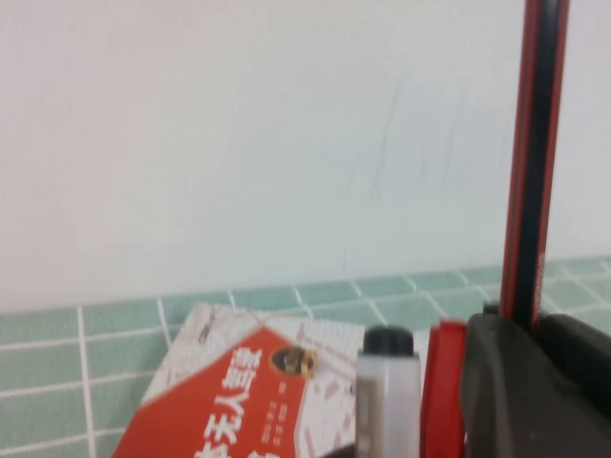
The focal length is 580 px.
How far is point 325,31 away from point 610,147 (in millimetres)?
302

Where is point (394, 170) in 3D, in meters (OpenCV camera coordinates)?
(0.072, -0.051, 0.442)

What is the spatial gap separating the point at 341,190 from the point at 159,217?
0.134m

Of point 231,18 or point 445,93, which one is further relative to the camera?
point 445,93

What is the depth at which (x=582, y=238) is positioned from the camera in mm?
559

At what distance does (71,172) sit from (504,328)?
12.26 inches

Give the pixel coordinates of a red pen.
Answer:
(445, 382)

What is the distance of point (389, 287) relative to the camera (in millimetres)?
479

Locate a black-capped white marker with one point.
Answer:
(388,391)

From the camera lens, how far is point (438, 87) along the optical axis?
42.0 cm

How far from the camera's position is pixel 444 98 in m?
0.426

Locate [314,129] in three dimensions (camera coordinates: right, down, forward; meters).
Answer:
(0.010, -0.074, 0.400)

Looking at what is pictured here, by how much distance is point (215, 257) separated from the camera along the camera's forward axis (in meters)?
0.420

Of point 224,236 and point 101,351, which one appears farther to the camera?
point 224,236

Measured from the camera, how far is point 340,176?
0.426 meters

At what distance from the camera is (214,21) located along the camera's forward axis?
343mm

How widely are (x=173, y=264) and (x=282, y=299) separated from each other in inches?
3.39

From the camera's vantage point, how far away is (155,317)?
387mm

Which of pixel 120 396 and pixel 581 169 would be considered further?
pixel 581 169
